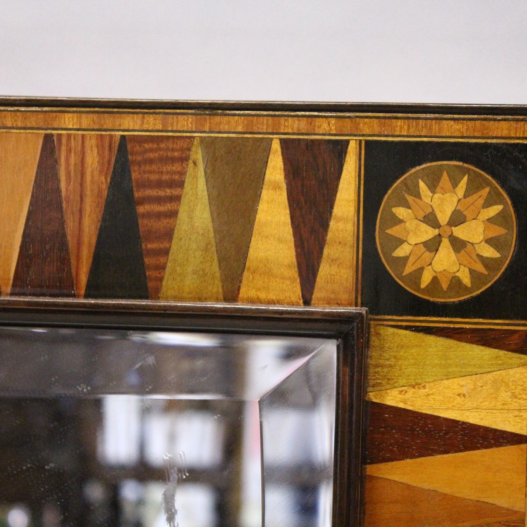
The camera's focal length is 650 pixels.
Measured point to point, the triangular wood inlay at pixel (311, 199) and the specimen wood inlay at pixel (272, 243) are 2.5 cm apart.
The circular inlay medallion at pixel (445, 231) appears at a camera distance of 27.5 cm.
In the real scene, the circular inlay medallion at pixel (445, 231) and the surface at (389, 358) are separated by 5.9 cm, point to point.
